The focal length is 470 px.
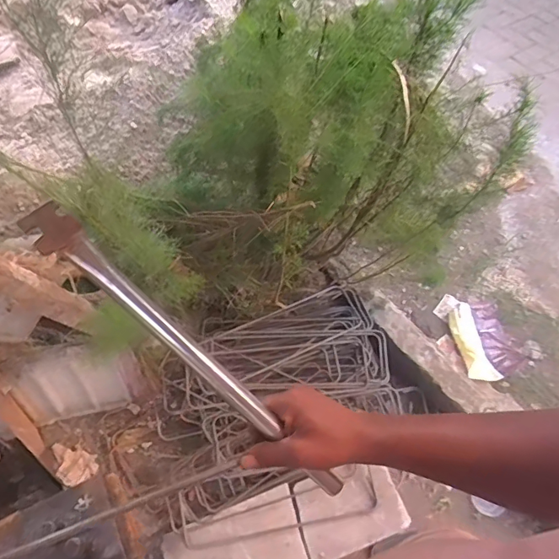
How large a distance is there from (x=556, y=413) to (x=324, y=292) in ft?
3.413

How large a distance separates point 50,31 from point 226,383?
162.5 cm

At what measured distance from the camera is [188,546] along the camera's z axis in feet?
3.788

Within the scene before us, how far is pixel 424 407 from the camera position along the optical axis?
131.0 cm

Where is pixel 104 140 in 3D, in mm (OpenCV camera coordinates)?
(-444, -354, 1204)

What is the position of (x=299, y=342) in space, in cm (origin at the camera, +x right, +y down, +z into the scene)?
(5.7, 17.9, 134.7)

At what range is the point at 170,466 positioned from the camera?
1332mm

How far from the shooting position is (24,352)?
103.8cm

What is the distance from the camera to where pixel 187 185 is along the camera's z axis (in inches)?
47.12

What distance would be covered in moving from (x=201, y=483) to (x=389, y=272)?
2.710 ft

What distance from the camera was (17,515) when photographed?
1.590ft

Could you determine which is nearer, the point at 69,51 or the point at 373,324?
the point at 373,324

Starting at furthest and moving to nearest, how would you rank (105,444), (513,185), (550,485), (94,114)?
1. (513,185)
2. (105,444)
3. (94,114)
4. (550,485)

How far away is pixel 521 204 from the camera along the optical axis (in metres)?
1.562

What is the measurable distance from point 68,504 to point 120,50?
1504 millimetres

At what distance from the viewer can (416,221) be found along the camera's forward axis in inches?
66.90

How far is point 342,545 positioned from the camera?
117.9 cm

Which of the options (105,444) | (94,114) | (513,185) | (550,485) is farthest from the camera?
(513,185)

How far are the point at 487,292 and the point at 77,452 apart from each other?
1351 millimetres

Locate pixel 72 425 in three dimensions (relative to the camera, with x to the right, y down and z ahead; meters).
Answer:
(-0.589, 0.414, 1.347)

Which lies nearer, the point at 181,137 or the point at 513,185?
the point at 181,137

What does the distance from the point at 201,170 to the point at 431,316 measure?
843mm

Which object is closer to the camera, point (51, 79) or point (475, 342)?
point (51, 79)
